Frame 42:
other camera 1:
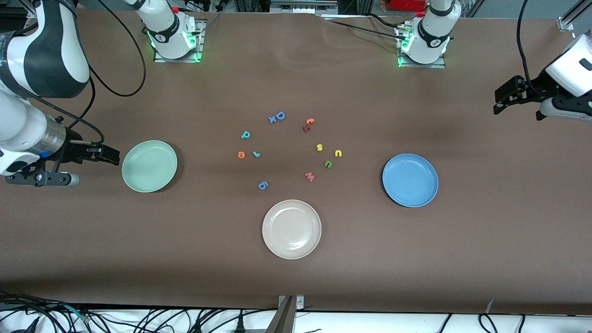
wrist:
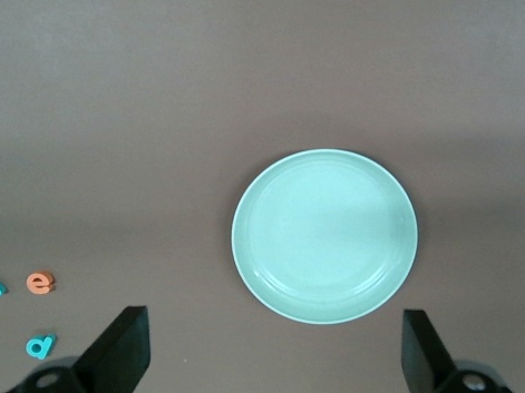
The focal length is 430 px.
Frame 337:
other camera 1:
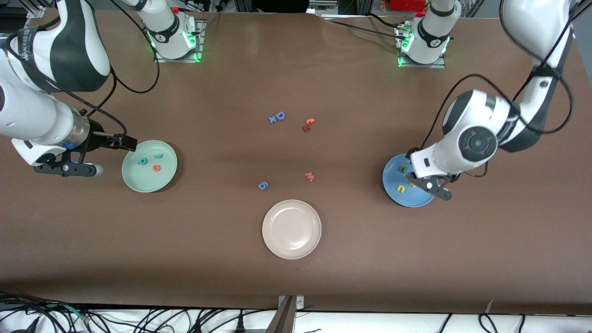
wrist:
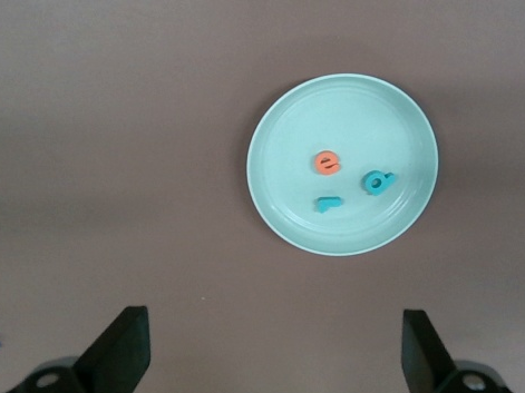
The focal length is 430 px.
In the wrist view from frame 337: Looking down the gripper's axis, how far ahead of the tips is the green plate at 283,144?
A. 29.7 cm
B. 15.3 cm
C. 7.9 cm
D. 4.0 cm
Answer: A
